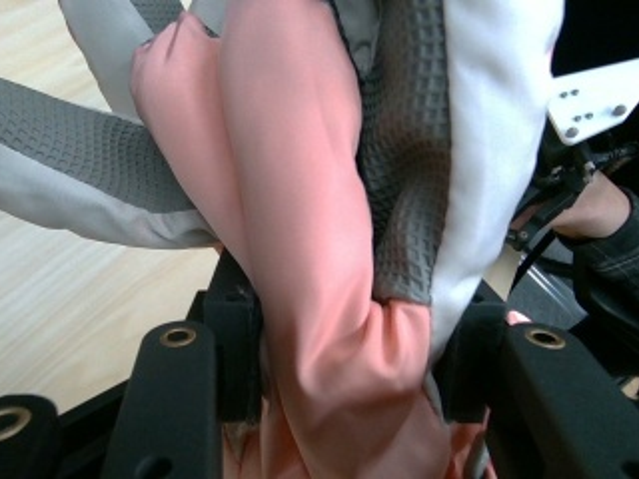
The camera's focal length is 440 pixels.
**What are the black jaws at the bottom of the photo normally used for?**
Gripping and holding objects

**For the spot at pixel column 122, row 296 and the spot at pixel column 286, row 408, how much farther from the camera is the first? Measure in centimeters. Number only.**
19.4

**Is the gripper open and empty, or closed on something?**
Closed on some fabric

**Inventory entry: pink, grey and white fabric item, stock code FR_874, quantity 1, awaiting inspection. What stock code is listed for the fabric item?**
The stock code listed for the fabric item is FR_874.

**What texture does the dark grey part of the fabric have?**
The dark grey fabric has a raised, waffle-like grid texture.

